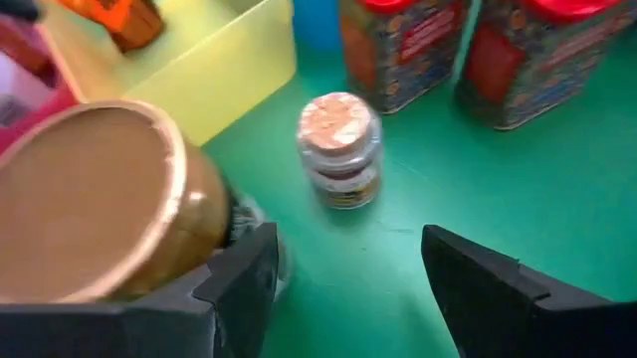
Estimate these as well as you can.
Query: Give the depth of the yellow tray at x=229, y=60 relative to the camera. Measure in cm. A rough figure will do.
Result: 17 centimeters or so.
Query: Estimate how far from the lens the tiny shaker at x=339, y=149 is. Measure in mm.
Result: About 131 millimeters.
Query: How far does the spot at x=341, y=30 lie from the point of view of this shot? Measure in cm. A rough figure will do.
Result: About 17 centimeters.
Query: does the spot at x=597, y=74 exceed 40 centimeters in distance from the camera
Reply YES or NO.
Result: NO
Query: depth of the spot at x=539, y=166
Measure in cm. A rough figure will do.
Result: The depth is 18 centimeters.
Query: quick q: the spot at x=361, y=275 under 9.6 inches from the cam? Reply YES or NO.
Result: YES
